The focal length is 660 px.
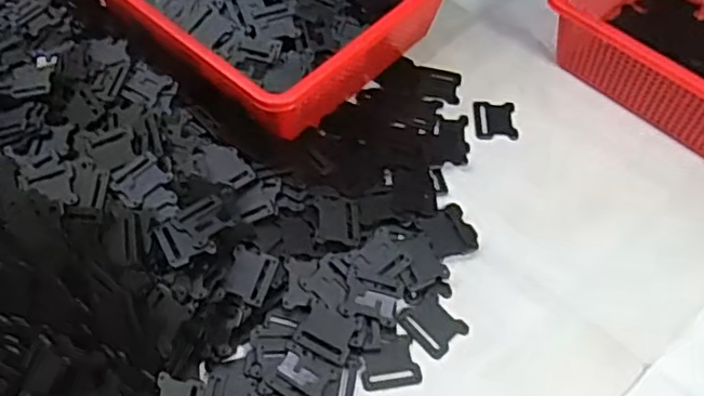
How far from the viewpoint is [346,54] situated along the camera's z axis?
0.63 meters

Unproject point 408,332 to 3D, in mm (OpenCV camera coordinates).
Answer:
(47, 121, 609)

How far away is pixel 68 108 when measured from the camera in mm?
671

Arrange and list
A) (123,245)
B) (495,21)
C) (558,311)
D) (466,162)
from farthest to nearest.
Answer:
1. (495,21)
2. (466,162)
3. (558,311)
4. (123,245)

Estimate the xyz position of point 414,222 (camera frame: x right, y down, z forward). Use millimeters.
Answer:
(58, 23, 655)

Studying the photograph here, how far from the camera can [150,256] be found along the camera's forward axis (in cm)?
57.6

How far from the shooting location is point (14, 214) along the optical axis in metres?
0.59

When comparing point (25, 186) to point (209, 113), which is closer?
point (25, 186)

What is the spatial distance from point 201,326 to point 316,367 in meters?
0.11

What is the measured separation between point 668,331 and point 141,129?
520 mm

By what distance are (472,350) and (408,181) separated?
0.18m

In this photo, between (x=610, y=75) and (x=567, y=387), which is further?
(x=610, y=75)

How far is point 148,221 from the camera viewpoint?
584 mm

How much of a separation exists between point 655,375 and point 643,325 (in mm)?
45

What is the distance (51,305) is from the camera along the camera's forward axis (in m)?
0.56

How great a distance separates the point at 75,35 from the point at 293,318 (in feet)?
1.46

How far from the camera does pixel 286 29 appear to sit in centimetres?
68.7

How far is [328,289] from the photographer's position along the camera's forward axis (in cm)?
60.9

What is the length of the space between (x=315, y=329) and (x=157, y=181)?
201 millimetres

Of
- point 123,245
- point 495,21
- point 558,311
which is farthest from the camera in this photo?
point 495,21

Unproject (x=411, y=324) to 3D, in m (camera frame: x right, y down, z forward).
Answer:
(0.051, 0.114, 0.612)

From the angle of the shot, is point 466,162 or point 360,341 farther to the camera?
point 466,162

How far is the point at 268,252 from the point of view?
0.61 meters
